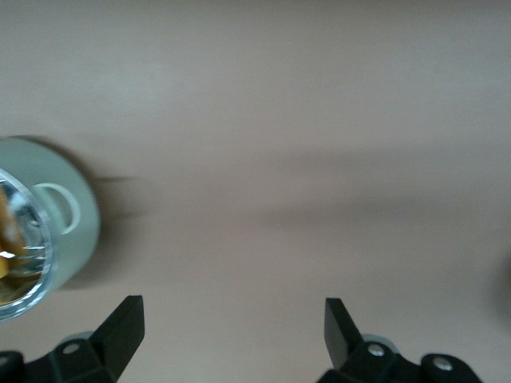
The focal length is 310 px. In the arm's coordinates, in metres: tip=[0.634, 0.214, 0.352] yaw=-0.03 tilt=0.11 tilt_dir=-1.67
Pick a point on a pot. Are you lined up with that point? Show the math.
Pot: at (73, 231)
Going straight down, the gripper lands at: (250, 181)
Error right in the image ≈ -0.241 m
Error up in the image ≈ -0.048 m
Image right, in the arm's axes = (cos(yaw), sin(yaw)) = (cos(-0.03), sin(-0.03)) = (1.000, -0.030)
Image up, in the arm's axes = (-sin(yaw), cos(yaw)) = (0.030, 1.000)
Move = error right × image right + error up × image up = -0.241 × (1.000, -0.030) + (-0.048) × (0.030, 1.000) = (-0.242, -0.041) m
Target = tip + move = (0.634, 0.214) + (-0.242, -0.041) = (0.392, 0.173) m
Distance to move = √((-0.242)² + (-0.041)²) = 0.245 m
Lined up (within 0.02 m)? 0.245 ≥ 0.02, so no
